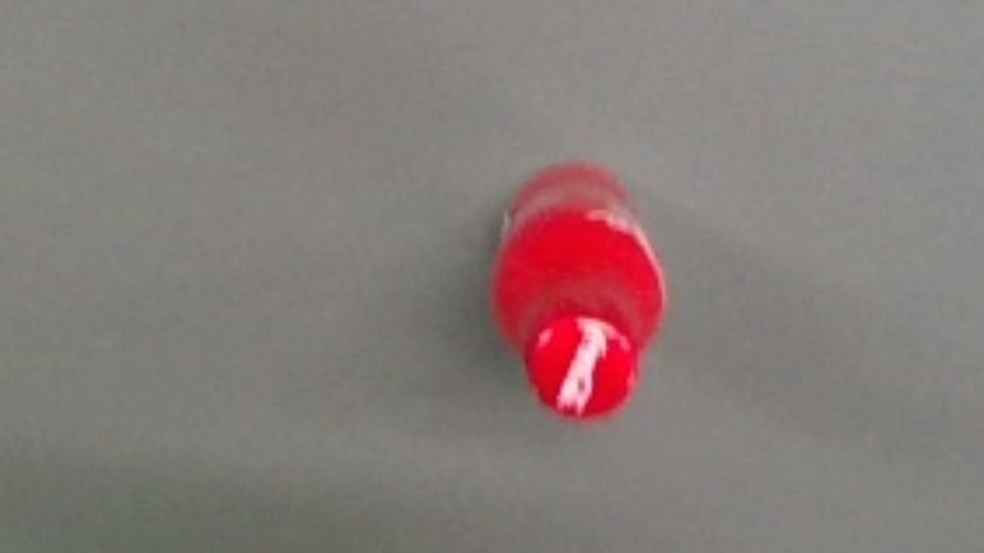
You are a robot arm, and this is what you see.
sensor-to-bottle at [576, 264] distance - 0.362 metres.
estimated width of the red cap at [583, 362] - 0.026 metres.
